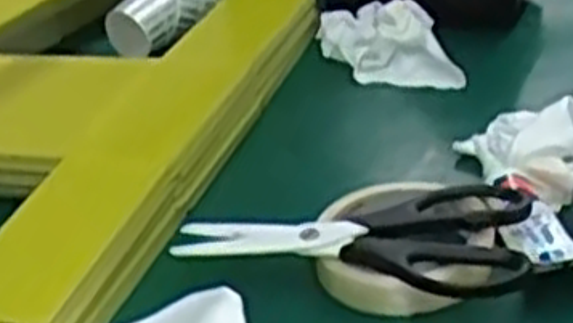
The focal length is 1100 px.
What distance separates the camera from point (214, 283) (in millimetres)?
581

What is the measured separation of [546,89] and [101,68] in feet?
1.043

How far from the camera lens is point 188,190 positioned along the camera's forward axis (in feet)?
2.189

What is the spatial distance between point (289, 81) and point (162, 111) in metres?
0.116

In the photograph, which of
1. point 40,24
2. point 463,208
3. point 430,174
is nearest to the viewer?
point 463,208

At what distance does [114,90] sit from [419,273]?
0.283 meters

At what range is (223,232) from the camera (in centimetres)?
60.6

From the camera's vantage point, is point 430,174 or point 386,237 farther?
point 430,174

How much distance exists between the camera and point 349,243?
0.577 m

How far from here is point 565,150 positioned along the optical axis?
64.3cm

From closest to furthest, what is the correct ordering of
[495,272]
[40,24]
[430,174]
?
[495,272]
[430,174]
[40,24]

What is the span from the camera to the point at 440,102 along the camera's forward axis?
0.781 metres

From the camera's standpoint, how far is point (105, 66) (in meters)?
0.749

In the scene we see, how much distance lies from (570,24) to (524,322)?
0.397 m

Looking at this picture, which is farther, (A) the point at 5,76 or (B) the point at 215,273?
(A) the point at 5,76

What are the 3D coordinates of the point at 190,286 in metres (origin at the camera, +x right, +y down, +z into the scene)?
(-0.051, 0.066, 0.584)

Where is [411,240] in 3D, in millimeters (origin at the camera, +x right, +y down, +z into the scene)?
(65, 41, 565)

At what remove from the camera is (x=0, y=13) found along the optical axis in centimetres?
85.9

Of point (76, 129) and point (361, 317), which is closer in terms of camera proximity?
point (361, 317)

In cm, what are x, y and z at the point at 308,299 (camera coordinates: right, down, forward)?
(1.2, 7.2, 57.4)

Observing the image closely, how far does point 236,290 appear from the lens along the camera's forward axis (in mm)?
573

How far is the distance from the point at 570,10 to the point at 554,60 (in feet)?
0.273

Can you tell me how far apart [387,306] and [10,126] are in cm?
31.0
